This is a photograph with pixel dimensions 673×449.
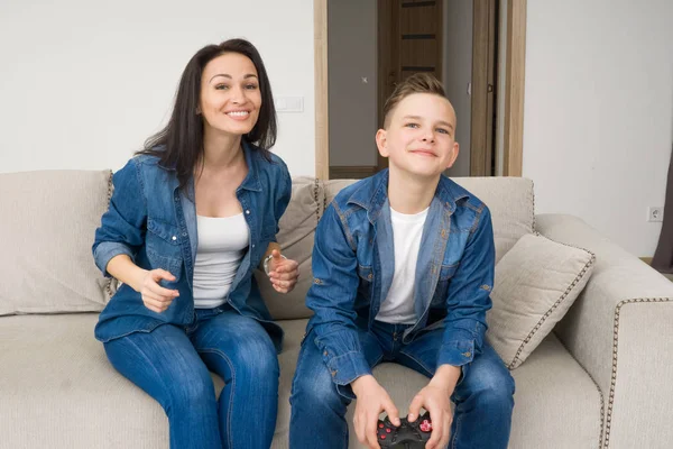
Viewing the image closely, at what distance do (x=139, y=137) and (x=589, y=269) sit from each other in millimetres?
2774

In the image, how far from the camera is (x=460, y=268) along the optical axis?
167 centimetres

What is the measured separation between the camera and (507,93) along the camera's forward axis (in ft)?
13.7

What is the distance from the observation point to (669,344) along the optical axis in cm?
160

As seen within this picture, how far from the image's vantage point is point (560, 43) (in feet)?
13.3

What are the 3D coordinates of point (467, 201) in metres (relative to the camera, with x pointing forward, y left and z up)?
(1.70, -0.29, 0.05)

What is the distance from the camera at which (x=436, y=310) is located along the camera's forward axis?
1767mm

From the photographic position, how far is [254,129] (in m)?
1.90

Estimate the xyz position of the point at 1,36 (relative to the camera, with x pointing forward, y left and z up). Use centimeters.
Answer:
(384, 168, 95)

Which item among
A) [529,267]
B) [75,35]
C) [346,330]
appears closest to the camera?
[346,330]

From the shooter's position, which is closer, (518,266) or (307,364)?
(307,364)

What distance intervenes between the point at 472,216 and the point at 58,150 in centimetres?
287

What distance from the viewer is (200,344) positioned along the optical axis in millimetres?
1708

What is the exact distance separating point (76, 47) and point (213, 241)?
8.26ft

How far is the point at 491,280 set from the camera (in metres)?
1.67

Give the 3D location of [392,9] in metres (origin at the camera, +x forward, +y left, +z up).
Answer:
(7.19, -0.52, 2.02)

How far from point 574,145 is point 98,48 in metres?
2.55

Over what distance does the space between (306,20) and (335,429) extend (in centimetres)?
281

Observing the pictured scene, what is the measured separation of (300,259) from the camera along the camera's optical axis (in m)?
2.14

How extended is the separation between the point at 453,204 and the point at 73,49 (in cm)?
283

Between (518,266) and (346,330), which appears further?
(518,266)

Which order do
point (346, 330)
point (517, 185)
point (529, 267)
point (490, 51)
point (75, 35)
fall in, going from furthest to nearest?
1. point (490, 51)
2. point (75, 35)
3. point (517, 185)
4. point (529, 267)
5. point (346, 330)

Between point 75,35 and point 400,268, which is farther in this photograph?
point 75,35
